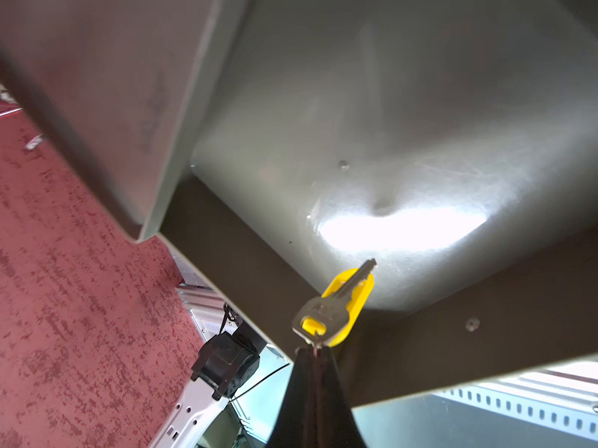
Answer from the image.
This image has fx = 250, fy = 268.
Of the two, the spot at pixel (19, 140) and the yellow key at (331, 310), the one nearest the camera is the yellow key at (331, 310).
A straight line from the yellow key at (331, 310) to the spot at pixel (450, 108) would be 98 millimeters long.
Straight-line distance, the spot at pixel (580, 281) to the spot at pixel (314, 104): 134 millimeters.
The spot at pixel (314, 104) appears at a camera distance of 134 millimeters.
